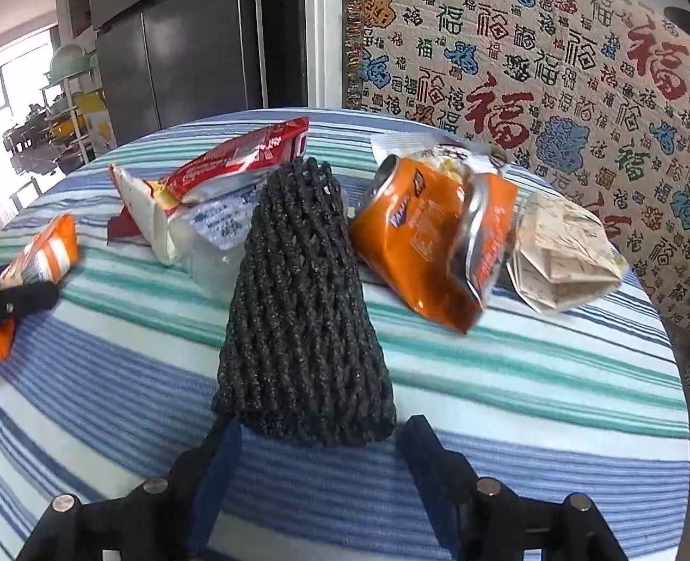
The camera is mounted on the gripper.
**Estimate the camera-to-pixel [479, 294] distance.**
Estimated at 13.6 cm.

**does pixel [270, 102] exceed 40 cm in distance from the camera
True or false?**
true

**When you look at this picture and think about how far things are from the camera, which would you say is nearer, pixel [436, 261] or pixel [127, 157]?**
It looks like pixel [436, 261] is nearer.

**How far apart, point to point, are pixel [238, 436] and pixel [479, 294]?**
roughly 11.1 cm

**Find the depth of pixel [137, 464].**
About 10.1 cm from the camera.

